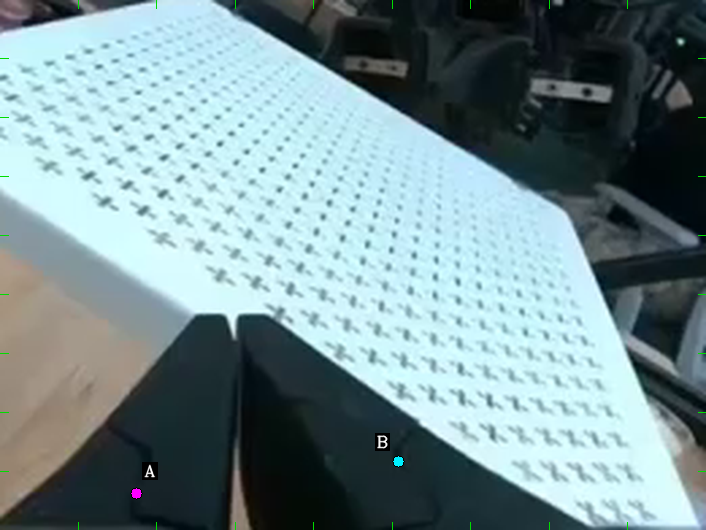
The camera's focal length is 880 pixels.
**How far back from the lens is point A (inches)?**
2.4 inches

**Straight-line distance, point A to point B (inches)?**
0.8 inches

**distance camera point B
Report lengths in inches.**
2.8 inches

